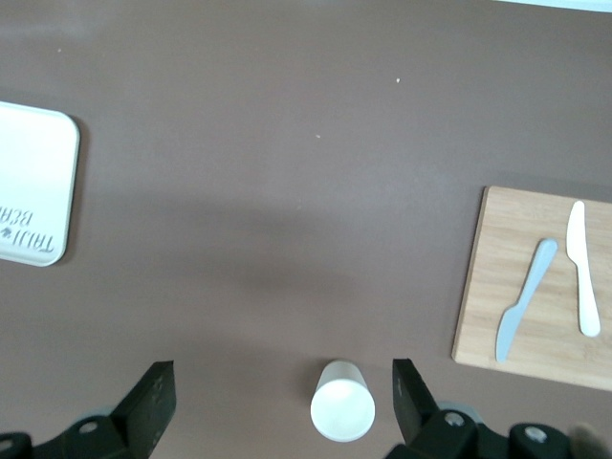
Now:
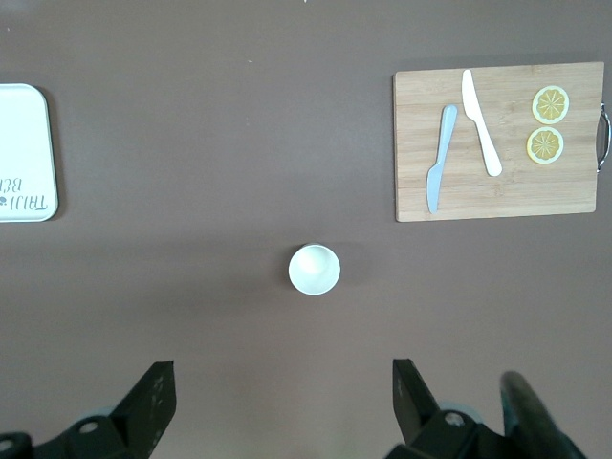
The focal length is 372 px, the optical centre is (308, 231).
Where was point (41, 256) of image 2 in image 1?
[33, 303]
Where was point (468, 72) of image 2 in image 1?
[580, 204]
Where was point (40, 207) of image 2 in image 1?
[45, 248]
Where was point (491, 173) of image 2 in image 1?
[584, 330]
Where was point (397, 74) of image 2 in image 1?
[491, 188]
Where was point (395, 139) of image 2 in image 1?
[472, 263]
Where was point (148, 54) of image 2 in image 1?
[203, 106]
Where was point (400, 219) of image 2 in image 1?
[457, 359]
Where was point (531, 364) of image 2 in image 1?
out of view
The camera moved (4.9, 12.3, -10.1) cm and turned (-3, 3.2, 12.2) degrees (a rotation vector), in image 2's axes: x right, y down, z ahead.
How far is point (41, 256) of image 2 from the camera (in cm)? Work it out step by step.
Match in image 1: (33, 303)
Lens distortion: small
With the camera's turn undone = (33, 303) rotated by (3, -3.2, -12.2) degrees = (24, 346)
Shift in y = 346 - 256 = 90 px
Pixels from centre = 346 - 231 = 115 px
Depth = (focal length * move down - pixels from centre * move ahead) / shift = (372 * 12.3 - 115 * (-10.1)) / 90 = (4575.6 - (-1161.5)) / 90 = 5737.1 / 90 = 63.7 cm
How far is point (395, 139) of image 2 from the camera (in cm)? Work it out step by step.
Match in image 1: (472, 263)
Lens distortion: small
With the camera's turn undone = (472, 263) rotated by (3, -3.2, -12.2) degrees = (449, 211)
Shift in y = 211 - 139 = 72 px
Pixels from centre = 211 - 231 = -20 px
Depth = (focal length * move down - pixels from centre * move ahead) / shift = (372 * 12.3 - (-20) * (-10.1)) / 72 = (4575.6 - 202) / 72 = 4373.6 / 72 = 60.7 cm
